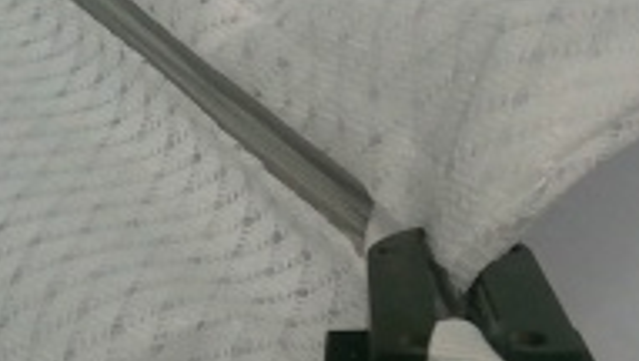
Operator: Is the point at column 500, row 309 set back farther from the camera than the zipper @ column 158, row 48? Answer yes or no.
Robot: No.
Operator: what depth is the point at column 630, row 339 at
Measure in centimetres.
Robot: 13.8 centimetres.
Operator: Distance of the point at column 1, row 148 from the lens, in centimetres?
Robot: 18.0 centimetres.
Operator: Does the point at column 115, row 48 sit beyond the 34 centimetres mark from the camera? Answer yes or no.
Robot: No.
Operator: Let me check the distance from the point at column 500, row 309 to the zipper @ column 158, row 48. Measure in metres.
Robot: 0.130 metres.
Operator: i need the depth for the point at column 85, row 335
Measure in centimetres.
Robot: 13.5 centimetres.
